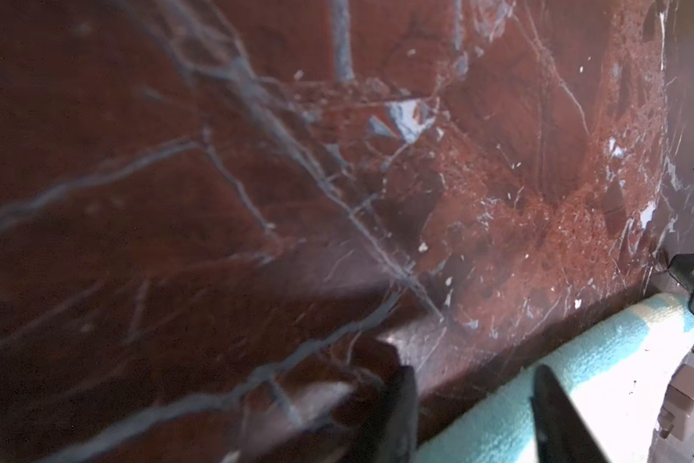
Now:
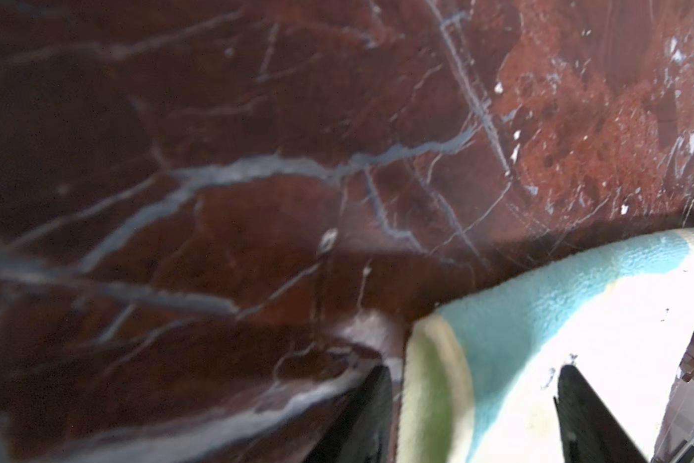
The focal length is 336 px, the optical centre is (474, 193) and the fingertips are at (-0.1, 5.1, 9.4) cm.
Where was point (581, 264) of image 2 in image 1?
[529, 388]
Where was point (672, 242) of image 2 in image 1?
[629, 328]
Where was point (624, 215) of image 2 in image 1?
[579, 308]
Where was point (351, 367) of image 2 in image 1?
out of view
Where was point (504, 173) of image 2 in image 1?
[437, 321]
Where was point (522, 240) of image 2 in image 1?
[466, 374]
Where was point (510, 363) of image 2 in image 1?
out of view
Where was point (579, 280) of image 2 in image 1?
[526, 413]
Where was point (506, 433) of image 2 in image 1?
out of view
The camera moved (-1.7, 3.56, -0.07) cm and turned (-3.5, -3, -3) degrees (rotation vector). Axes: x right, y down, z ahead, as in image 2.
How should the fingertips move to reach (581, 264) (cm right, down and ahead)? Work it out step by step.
In image 1: (529, 388)
Lens distortion: small
Without the rotation = (529, 388) rotated by (3.5, 3, 3) degrees = (536, 366)
Parallax in y = 366 - 264 = 102 px
Pixels from centre = 366 - 193 = 173 px
Depth = (focal length × move down - pixels from centre × move ahead) / parallax = (336 × 3.56 - 173 × (-0.07)) / 102 = (1196.16 - (-12.11)) / 102 = 1208.27 / 102 = 11.8 cm
Right of the camera ≈ 3.8 cm
Down from the camera ≈ 2.3 cm
Offset = (right, down, depth) - fingertips = (3.8, 2.3, 11.8) - (-0.1, 5.1, 9.4) = (3.9, -2.8, 2.4) cm
Between the fingers? no
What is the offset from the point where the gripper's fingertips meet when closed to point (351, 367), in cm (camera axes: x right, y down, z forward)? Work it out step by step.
In image 1: out of view, so can't triangulate
Estimated depth ≈ 8.9 cm
Right of the camera ≈ -3.2 cm
Down from the camera ≈ 4.3 cm
Offset = (right, down, depth) - fingertips = (-3.2, 4.3, 8.9) - (-0.1, 5.1, 9.4) = (-3.1, -0.8, -0.5) cm
Between the fingers? maybe
